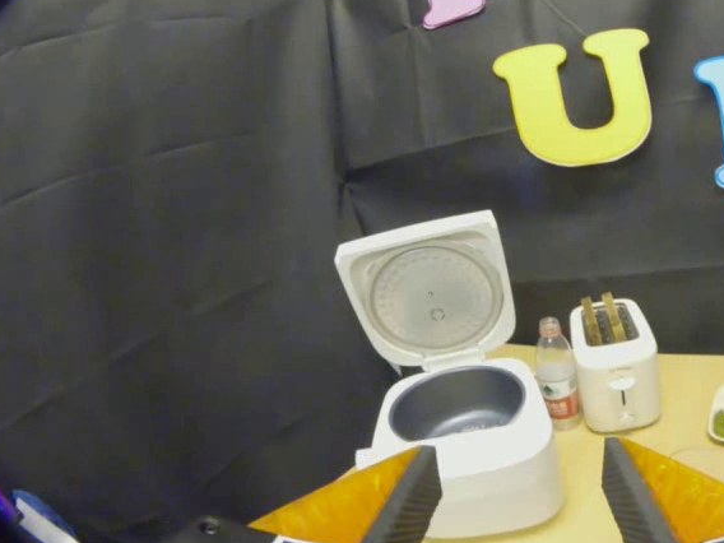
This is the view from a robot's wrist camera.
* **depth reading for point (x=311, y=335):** 44.2 inches
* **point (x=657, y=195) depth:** 25.7 inches
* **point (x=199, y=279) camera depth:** 37.0 inches
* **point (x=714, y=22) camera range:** 16.3 inches
